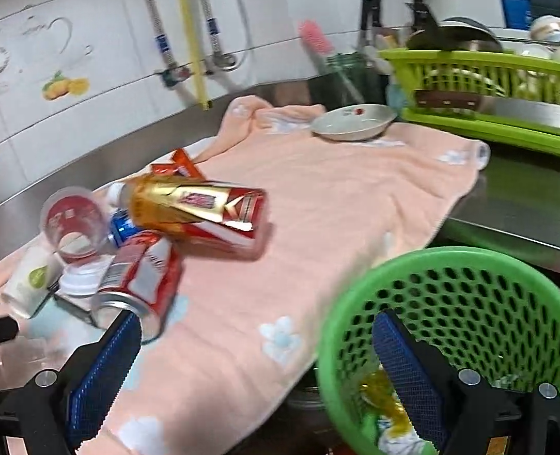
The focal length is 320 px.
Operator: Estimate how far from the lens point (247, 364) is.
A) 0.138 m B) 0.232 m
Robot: B
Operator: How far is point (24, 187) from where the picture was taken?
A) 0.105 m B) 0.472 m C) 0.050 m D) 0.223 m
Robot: B
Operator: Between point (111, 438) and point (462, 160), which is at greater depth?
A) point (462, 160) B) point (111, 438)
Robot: A
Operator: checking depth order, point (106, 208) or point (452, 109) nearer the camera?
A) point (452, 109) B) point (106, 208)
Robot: B
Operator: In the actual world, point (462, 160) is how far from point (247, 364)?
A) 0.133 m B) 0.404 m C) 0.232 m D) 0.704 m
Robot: B
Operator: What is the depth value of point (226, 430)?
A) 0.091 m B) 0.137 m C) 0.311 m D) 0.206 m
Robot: D
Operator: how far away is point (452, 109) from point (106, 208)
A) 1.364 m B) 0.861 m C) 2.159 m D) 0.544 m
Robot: D
